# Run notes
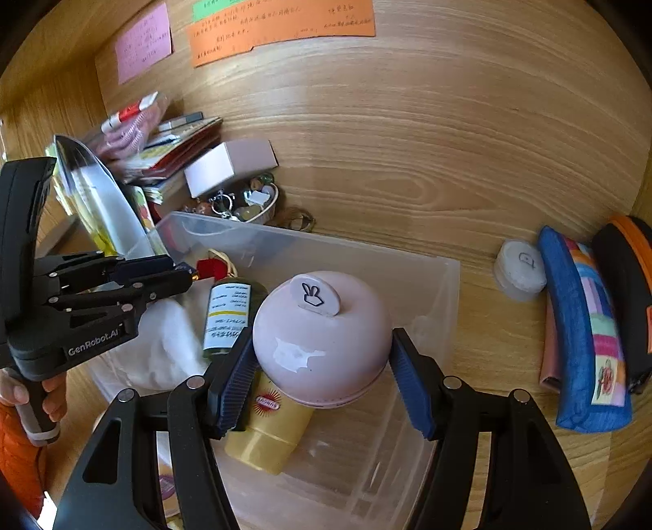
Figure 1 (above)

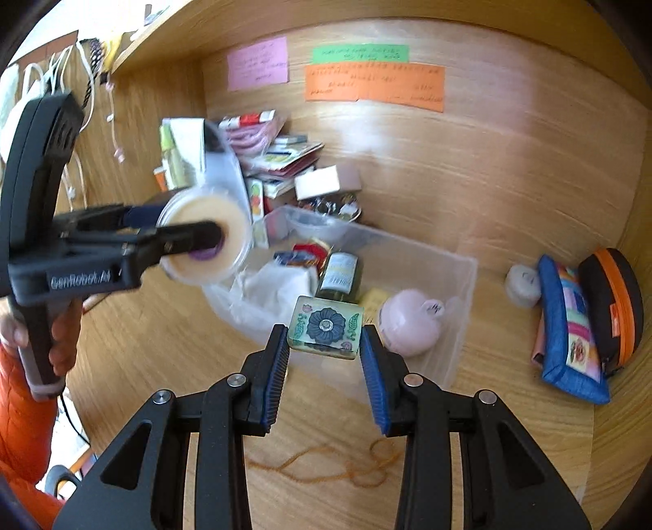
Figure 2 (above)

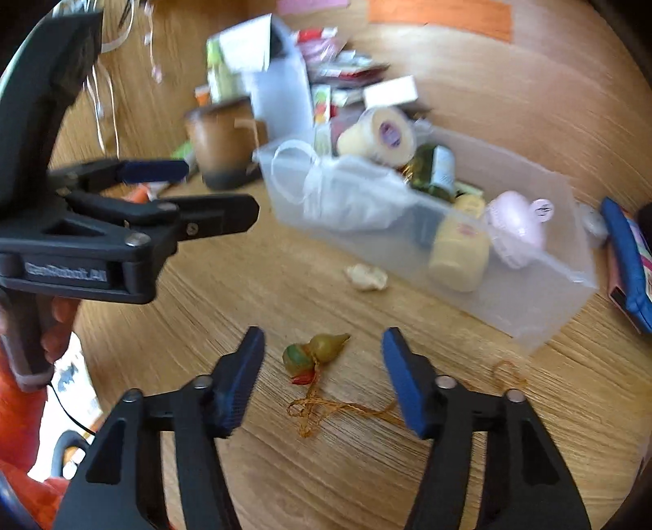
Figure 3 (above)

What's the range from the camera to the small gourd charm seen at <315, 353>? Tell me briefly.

Somewhere near 135 millimetres.

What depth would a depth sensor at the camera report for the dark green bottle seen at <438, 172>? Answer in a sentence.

I'd say 173 millimetres.

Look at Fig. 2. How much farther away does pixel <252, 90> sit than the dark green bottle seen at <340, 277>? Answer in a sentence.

Pixel <252, 90> is farther by 113 millimetres.

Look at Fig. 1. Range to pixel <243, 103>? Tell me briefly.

Close to 215 millimetres.

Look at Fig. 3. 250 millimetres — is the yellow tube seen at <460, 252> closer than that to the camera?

Yes

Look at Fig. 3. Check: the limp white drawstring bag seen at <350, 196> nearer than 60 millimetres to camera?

No

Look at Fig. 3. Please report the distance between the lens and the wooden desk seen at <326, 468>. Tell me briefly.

Close to 102 millimetres.

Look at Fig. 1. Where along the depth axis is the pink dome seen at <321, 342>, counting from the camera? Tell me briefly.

Estimated at 88 millimetres.

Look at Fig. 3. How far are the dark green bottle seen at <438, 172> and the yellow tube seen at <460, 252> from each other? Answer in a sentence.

It comes to 84 millimetres.

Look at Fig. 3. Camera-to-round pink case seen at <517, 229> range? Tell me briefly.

About 142 millimetres.

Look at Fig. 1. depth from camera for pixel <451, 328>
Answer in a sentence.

Pixel <451, 328> sits about 107 millimetres away.

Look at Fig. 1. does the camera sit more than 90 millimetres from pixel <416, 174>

Yes

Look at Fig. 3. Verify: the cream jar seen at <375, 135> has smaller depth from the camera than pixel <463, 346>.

No

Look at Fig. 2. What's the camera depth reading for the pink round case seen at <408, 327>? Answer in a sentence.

I'd estimate 201 millimetres.

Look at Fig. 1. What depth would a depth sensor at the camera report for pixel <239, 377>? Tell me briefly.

Somewhere near 84 millimetres.

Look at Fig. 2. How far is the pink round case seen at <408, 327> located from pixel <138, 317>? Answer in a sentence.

The distance is about 332 millimetres.

